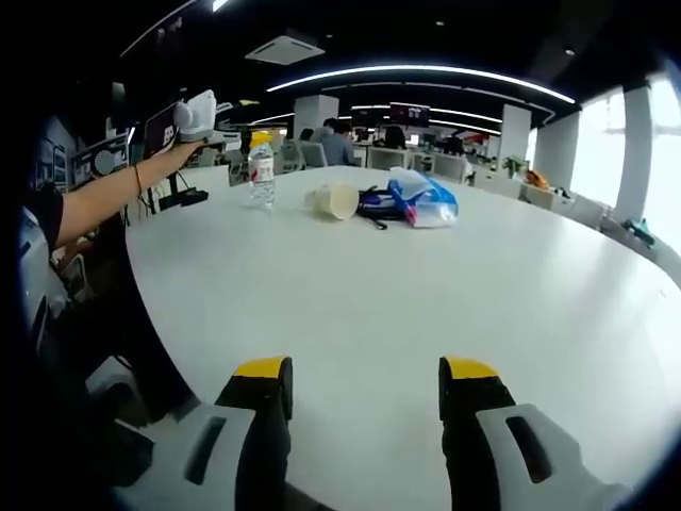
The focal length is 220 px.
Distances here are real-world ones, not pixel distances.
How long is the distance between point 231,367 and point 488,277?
314 millimetres

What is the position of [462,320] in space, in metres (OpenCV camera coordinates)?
(0.105, 0.060, 0.201)

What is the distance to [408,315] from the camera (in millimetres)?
208

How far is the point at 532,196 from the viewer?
2.41 m

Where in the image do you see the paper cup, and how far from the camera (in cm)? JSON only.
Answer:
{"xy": [332, 198], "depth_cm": 39.2}

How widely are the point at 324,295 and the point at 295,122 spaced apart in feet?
21.66

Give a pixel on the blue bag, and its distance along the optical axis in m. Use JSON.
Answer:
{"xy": [420, 200], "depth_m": 0.388}

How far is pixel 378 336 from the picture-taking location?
0.18 metres

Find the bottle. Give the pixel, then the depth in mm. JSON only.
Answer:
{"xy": [261, 170], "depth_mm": 444}

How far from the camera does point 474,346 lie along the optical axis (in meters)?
0.17

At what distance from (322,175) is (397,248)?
2.339 feet

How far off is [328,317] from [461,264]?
205mm

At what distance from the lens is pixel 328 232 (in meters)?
0.37

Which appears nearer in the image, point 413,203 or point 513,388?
point 513,388

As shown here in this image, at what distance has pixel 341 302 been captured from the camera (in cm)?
22.1

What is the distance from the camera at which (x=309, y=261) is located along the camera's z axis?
0.29 meters

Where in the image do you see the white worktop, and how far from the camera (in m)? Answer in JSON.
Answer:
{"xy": [426, 309], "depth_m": 0.217}

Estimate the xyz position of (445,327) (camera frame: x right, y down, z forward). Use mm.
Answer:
(84, 62, 194)

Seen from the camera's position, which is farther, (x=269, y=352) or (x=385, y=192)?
(x=385, y=192)

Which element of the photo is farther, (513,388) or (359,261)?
(359,261)

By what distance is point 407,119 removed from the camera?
314.4 centimetres
